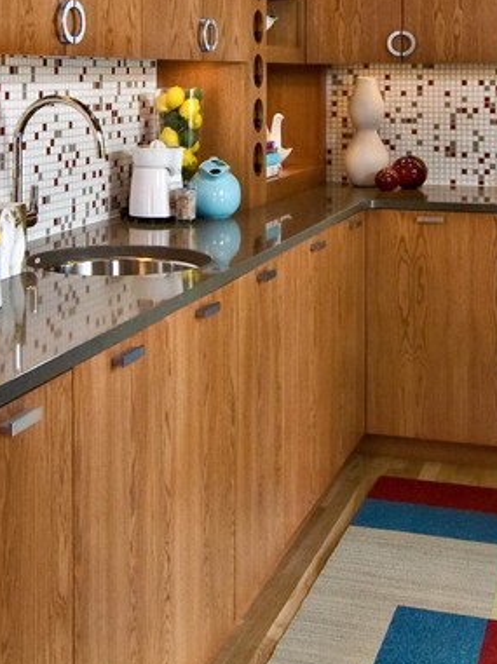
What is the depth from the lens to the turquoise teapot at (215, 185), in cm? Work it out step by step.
Edge pixels: (215, 157), (215, 221)
Real size across the view ≈ 18.9 cm
Size in pixels = 221 − 157 = 64 px
Focal length ≈ 1270 px
Distance from the camera = focal length × real size / size in pixels = 1270 × 18.9 / 64 = 375.0 cm
